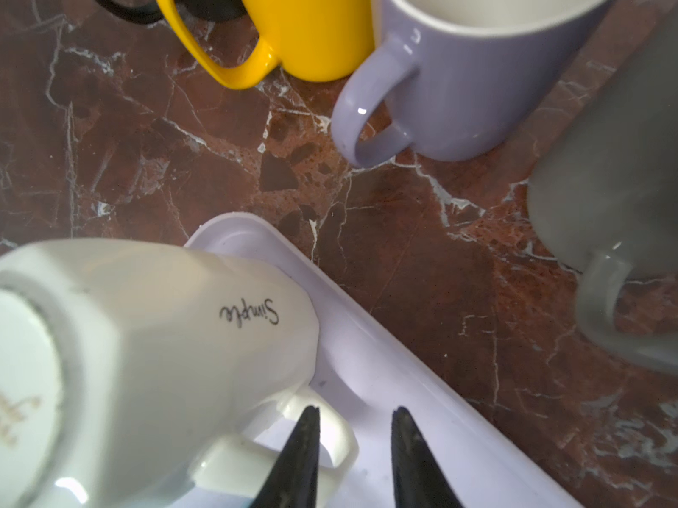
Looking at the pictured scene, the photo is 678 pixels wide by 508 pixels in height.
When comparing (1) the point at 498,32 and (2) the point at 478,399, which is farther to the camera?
(2) the point at 478,399

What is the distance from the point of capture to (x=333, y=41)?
6.03 inches

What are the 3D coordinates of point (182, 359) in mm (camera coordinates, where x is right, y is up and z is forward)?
(-37, -23, 69)

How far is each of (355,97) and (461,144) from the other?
6.4 centimetres

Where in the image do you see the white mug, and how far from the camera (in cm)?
[131, 334], 6.2 cm

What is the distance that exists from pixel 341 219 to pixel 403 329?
0.228ft

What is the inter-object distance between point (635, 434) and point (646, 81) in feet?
0.472

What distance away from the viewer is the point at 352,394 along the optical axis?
152 mm

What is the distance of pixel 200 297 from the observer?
8.0cm

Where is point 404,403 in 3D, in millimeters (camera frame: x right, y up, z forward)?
(34, -73, 146)

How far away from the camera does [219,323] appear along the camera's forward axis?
0.082m

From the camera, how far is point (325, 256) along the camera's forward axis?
0.559 ft

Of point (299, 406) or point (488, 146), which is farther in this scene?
point (488, 146)

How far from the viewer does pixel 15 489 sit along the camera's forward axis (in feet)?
0.181

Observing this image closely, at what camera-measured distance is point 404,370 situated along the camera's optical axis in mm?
148

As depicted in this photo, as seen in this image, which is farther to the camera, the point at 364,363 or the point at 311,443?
the point at 364,363

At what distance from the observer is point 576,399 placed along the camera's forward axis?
0.439 ft

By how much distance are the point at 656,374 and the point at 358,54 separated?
219mm
